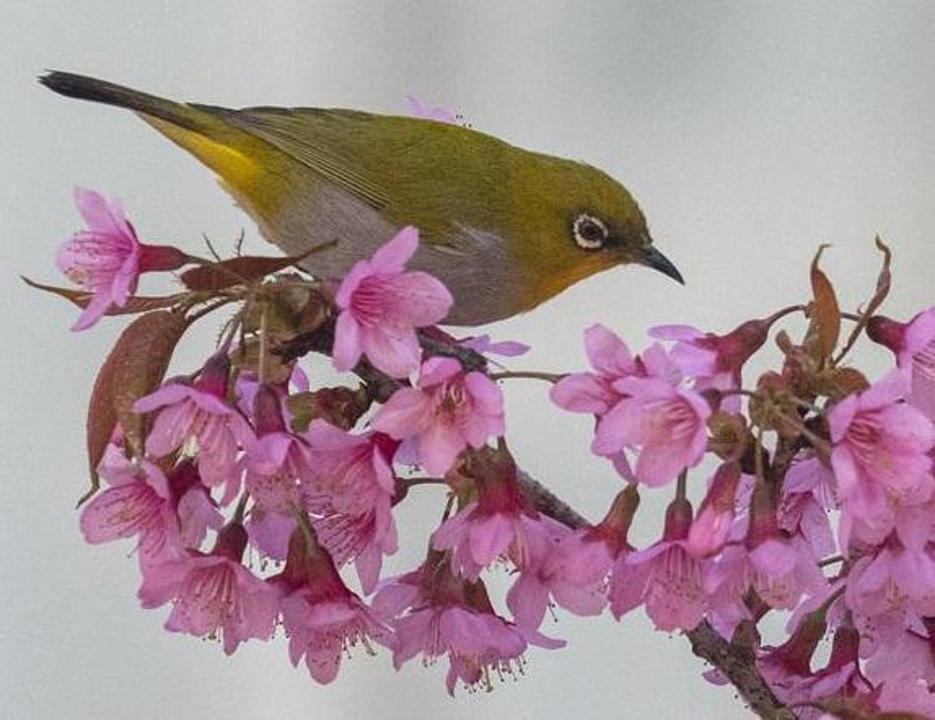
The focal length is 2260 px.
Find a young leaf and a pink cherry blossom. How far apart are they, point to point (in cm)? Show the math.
Young leaf: at (131, 380), depth ≈ 32.1 cm
Pink cherry blossom: at (453, 626), depth ≈ 33.9 cm
Gap in the image plane ≈ 5.9 cm
Depth gap = 33.9 - 32.1 = 1.8 cm
Distance = √(gap in the image plane² + depth gap²) = √(5.9² + 1.8²) = 6.2 cm
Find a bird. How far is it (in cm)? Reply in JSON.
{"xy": [401, 184], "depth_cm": 42.5}
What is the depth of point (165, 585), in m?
0.33
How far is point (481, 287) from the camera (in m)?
0.44
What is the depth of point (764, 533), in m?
0.32
